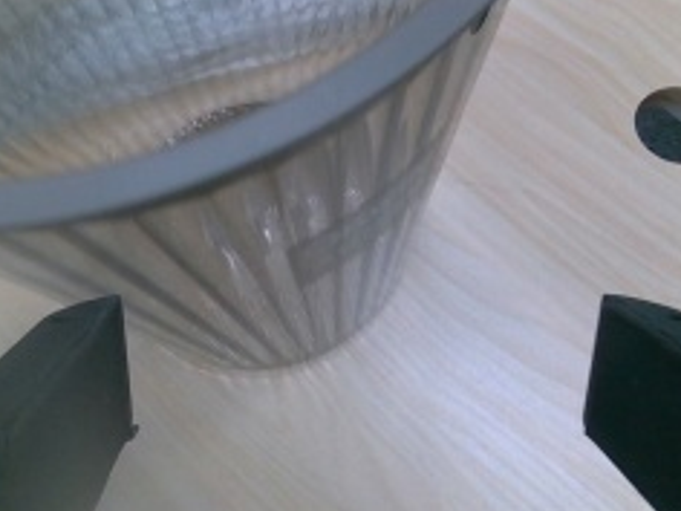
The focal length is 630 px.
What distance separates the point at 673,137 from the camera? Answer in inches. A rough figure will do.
~15 in
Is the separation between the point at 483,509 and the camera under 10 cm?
No
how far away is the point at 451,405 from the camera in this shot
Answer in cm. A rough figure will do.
~33 cm
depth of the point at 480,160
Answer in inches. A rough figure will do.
~15 in
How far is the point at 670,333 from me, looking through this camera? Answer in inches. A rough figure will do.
~3 in
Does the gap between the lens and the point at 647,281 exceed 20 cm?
Yes
